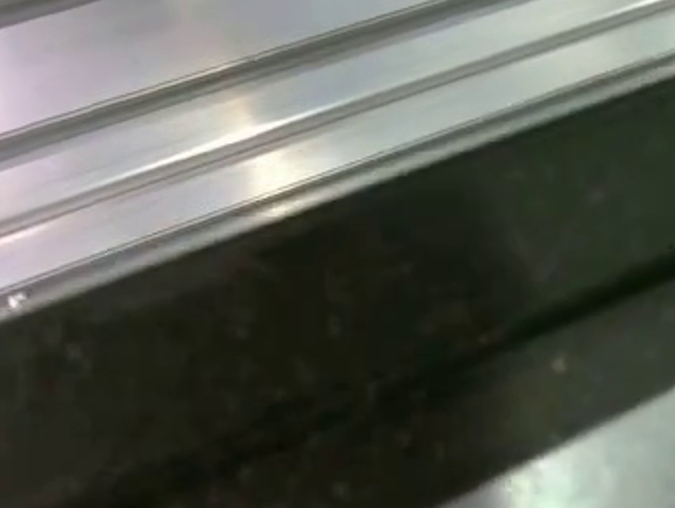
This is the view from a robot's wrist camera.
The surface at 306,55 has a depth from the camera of 24.0 cm.
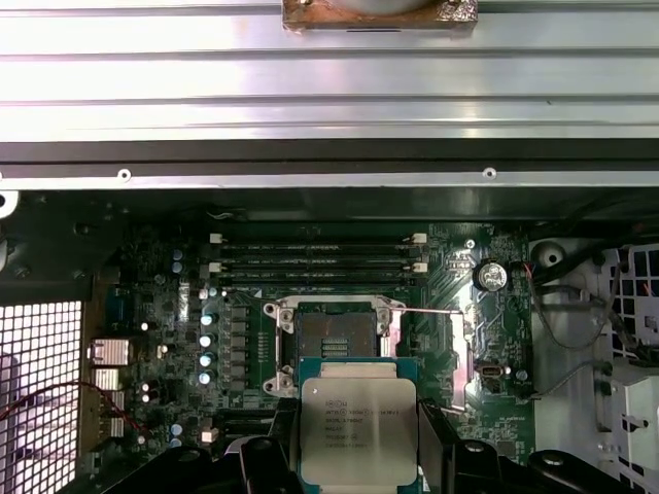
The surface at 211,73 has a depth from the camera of 33.1 cm.
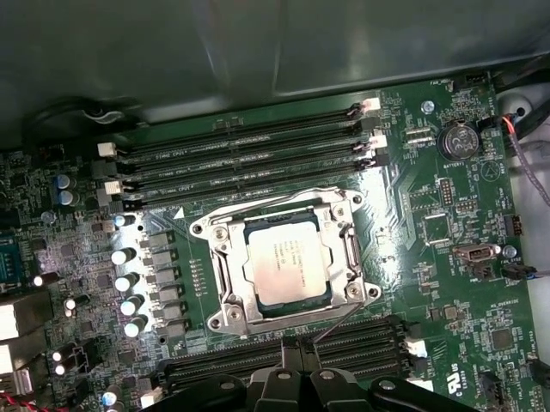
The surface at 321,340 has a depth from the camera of 19.6 cm.
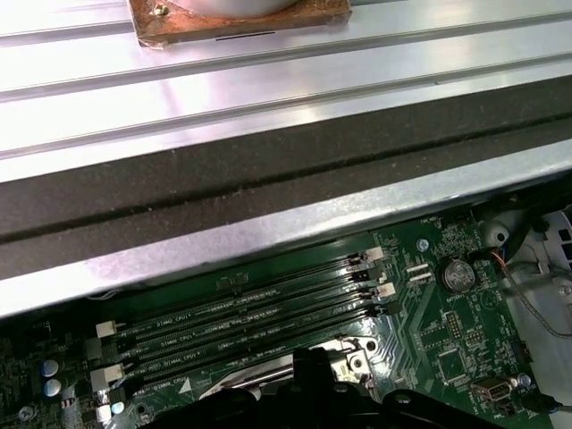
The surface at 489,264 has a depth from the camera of 22.7 cm.
